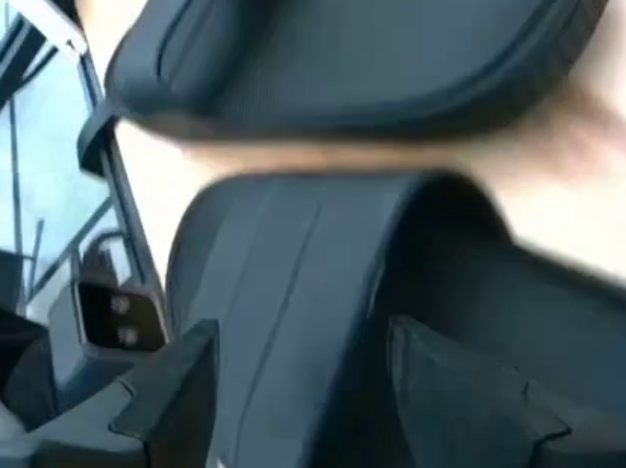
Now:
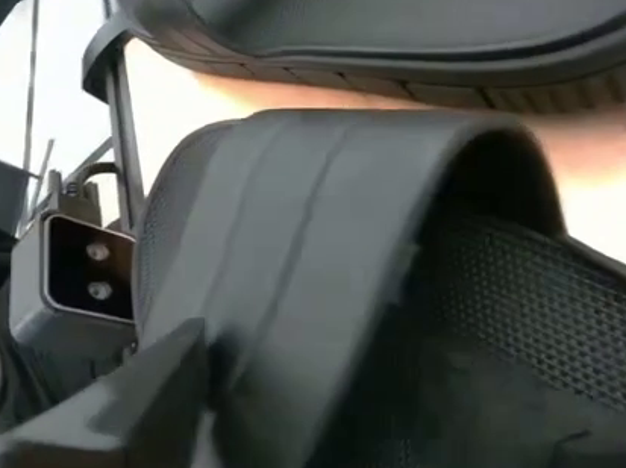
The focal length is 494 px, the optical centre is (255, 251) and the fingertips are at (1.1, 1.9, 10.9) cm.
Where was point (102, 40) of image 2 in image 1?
[93, 125]
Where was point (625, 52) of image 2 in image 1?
[508, 82]
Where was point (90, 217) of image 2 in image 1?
[107, 279]
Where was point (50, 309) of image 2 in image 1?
[88, 356]
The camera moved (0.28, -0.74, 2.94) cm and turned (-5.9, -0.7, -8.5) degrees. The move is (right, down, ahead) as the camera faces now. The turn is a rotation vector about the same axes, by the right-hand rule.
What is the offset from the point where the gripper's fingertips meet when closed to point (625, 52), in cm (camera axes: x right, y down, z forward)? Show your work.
Same point in image 1: (508, 82)
Lens distortion: small
With the camera's turn undone = (508, 82) rotated by (5.9, 0.7, 8.5) degrees = (553, 64)
Shift in x = 553 - 625 = -72 px
Pixels from centre = 553 - 255 = 298 px
Depth = (focal length × move right - pixels from centre × move ahead) / shift = (494 × 0.28 - 298 × 2.94) / (-72) = (138.32 - 876.12) / (-72) = -737.8 / (-72) = 10.2 cm
Right of the camera ≈ 7.8 cm
Down from the camera ≈ -4.2 cm
Offset = (right, down, depth) - fingertips = (7.8, -4.2, 10.2) - (1.1, 1.9, 10.9) = (6.7, -6.1, -0.7) cm
Between the fingers? no
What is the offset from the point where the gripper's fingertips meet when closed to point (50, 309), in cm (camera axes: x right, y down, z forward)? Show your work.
Same point in image 1: (88, 356)
Lens distortion: small
With the camera's turn undone = (88, 356) rotated by (5.9, 0.7, 8.5) degrees = (87, 279)
Shift in x = 87 - 50 = 37 px
Pixels from centre = 87 - 255 = -168 px
Depth = (focal length × move right - pixels from centre × move ahead) / shift = (494 × 0.28 - (-168) × 2.94) / 37 = (138.32 - (-493.92)) / 37 = 632.24 / 37 = 17.1 cm
Right of the camera = (x - centre x) × depth / focal length = (50 - 255) × 17.1 / 494 = -7.1 cm
Down from the camera = (y - centre y) × depth / focal length = (309 - 251) × 17.1 / 494 = 2.0 cm
Offset = (right, down, depth) - fingertips = (-7.1, 2.0, 17.1) - (1.1, 1.9, 10.9) = (-8.2, 0.1, 6.2) cm
Between the fingers? no
